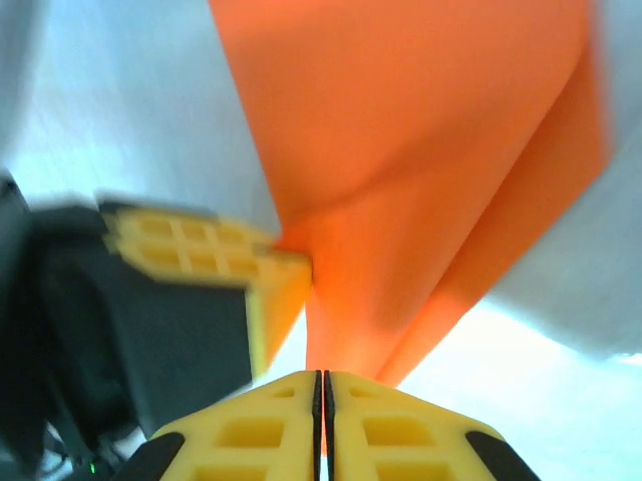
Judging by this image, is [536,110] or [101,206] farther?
[101,206]

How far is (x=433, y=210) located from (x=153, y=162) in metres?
0.139

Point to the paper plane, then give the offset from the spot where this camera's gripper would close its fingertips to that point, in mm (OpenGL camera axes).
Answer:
(421, 150), offset (27, 60, -13)

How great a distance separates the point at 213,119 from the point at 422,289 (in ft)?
0.336

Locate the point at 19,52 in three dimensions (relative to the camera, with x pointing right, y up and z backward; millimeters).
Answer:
(-188, 120, -248)

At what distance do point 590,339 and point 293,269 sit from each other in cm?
8.2

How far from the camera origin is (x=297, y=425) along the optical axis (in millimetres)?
65

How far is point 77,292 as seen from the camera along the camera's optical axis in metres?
0.090

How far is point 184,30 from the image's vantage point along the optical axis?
0.494 feet

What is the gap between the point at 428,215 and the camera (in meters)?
0.109

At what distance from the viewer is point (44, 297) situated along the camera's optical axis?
0.287 ft

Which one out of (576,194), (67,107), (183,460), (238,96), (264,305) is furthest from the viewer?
(67,107)

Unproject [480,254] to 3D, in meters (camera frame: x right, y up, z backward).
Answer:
(0.044, -0.003, -0.104)

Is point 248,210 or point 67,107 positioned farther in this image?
point 67,107

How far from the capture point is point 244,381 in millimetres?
118

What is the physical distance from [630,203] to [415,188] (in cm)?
4.8

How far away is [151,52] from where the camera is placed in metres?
0.167

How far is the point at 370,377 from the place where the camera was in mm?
136
